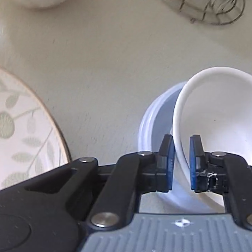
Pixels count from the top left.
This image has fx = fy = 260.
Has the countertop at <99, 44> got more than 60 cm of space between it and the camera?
nope
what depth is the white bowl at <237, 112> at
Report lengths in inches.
7.7 in
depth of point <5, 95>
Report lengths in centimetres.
20.6 cm
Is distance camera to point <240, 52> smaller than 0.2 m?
nope
